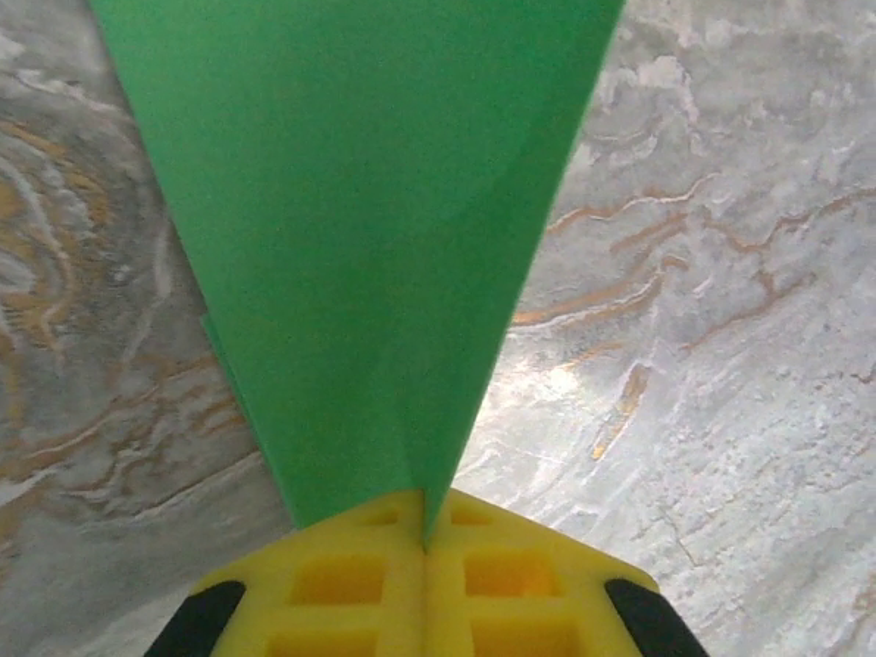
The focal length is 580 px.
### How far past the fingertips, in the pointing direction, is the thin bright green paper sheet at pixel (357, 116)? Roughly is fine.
approximately 3 cm

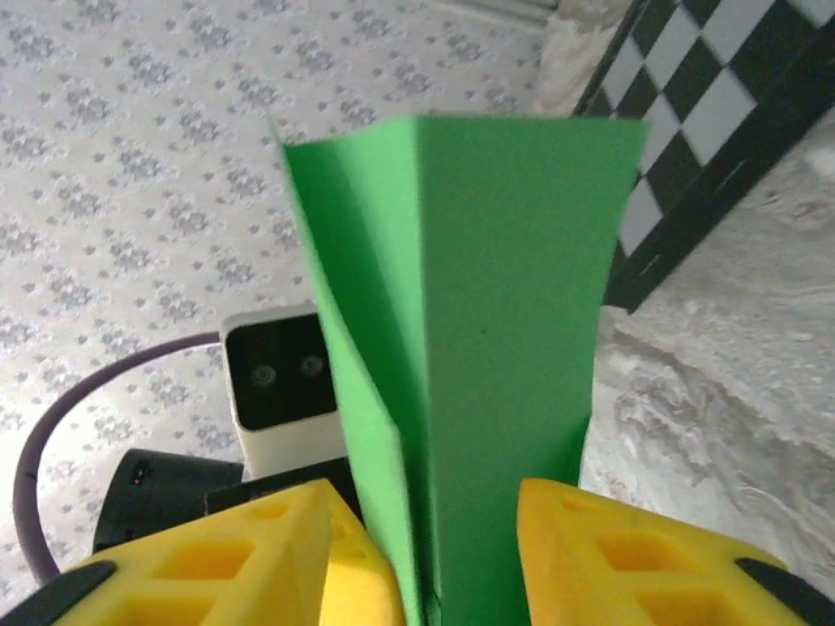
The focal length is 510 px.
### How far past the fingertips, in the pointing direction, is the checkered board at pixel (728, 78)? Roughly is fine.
approximately 24 cm

